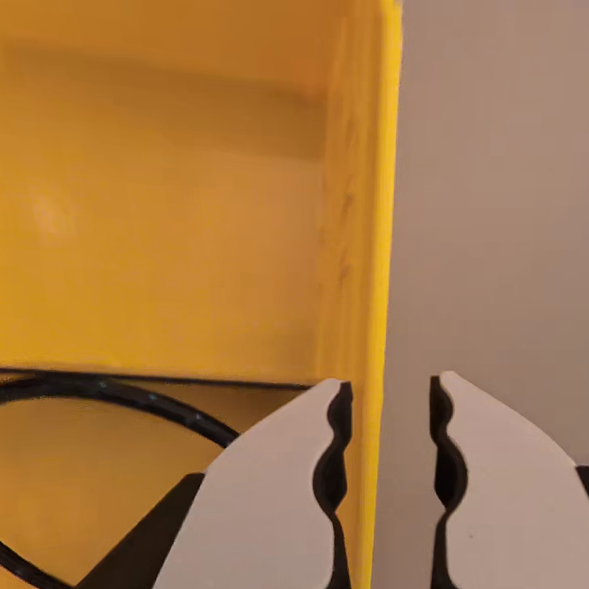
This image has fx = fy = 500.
### the depth at pixel column 61, row 40? Roughly is fine.
It's roughly 10 inches from the lens.

### So how far away from us is pixel column 205, row 205 in this picture? Roughly is fine.
The camera is 10 inches from pixel column 205, row 205.

### How much farther into the scene does pixel column 379, row 537 lie than pixel column 435, row 404? Roughly is fine.
Estimated 5 inches.

### Does pixel column 361, row 432 appear closer to the camera than pixel column 281, row 269 in this picture?
Yep

### Looking at this photo, what's the depth of pixel column 394, row 105? Roughly is fine.
Estimated at 6 inches.

### What distance is there between pixel column 379, row 537 and pixel column 61, row 40? Roughly is fine.
About 10 inches.

